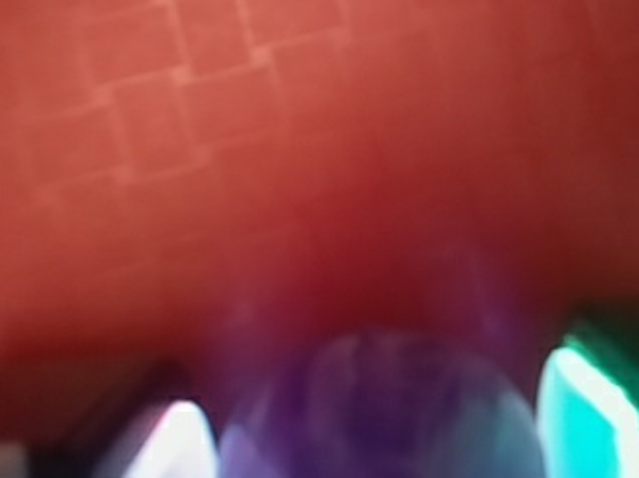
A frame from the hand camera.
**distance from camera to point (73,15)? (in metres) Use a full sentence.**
Seen from the camera, point (73,15) lies at a depth of 0.066 metres.

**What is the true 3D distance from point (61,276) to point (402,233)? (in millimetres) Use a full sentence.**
Measured in 3D, the distance from point (61,276) to point (402,233) is 35 millimetres.

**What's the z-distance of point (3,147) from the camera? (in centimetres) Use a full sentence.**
Point (3,147) is at a depth of 6.8 centimetres.

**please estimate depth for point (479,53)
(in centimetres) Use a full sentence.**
The estimated depth of point (479,53) from the camera is 6.5 centimetres.

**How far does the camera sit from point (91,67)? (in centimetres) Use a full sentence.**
The estimated depth of point (91,67) from the camera is 6.6 centimetres.

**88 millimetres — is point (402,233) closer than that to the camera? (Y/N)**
Y

